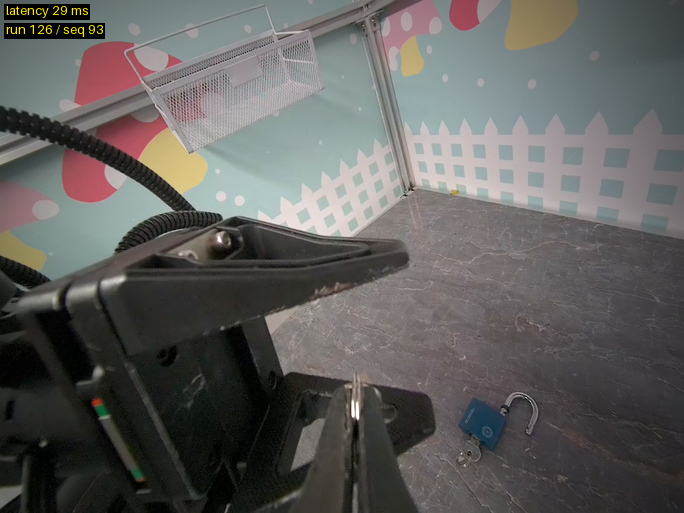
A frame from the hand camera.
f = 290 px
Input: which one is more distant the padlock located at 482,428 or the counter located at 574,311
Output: The counter.
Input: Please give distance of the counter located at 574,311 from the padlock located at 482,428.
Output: Approx. 20.1 cm.
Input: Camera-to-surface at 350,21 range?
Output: Approx. 61.6 cm.
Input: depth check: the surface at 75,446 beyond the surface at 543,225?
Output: No.
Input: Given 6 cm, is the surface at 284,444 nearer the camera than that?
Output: No.
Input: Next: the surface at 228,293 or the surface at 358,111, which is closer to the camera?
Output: The surface at 228,293.
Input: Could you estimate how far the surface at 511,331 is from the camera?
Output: Approx. 38.3 cm.
